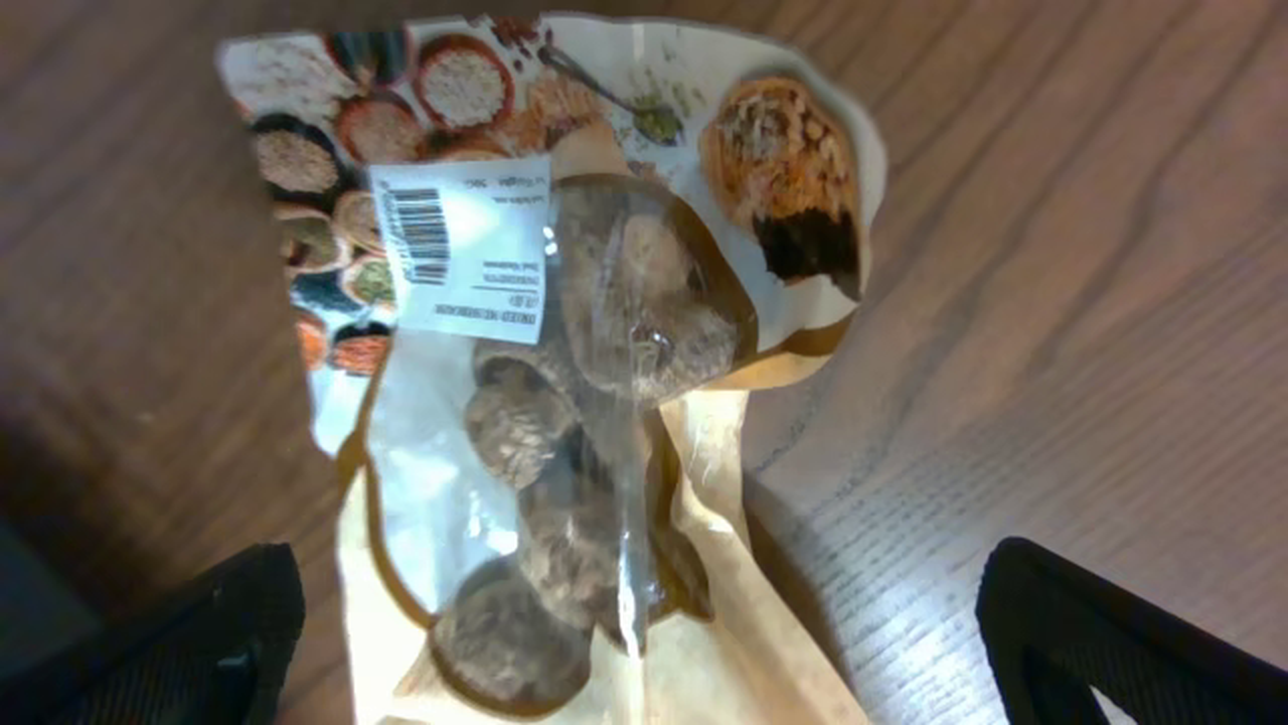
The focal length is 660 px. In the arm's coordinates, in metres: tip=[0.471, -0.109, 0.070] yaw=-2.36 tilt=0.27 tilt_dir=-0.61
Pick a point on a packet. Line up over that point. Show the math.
Packet: at (574, 188)
Where the gripper would land: (648, 497)
Gap right in the image ≈ -0.014 m
Gap up in the image ≈ 0.062 m
Image right, in the arm's axes = (cos(yaw), sin(yaw)) = (cos(-2.36), sin(-2.36)) = (-0.710, -0.704)
Image up, in the arm's axes = (-sin(yaw), cos(yaw)) = (0.704, -0.710)
Move = gap right × image right + gap up × image up = -0.014 × (-0.710, -0.704) + 0.062 × (0.704, -0.710) = (0.054, -0.034) m
Target = tip + move = (0.471, -0.109) + (0.054, -0.034) = (0.525, -0.143) m
Length of the move = √(0.054² + (-0.034)²) = 0.064 m
Lined up to begin with (within 0.02 m)? 0.064 ≥ 0.02, so no
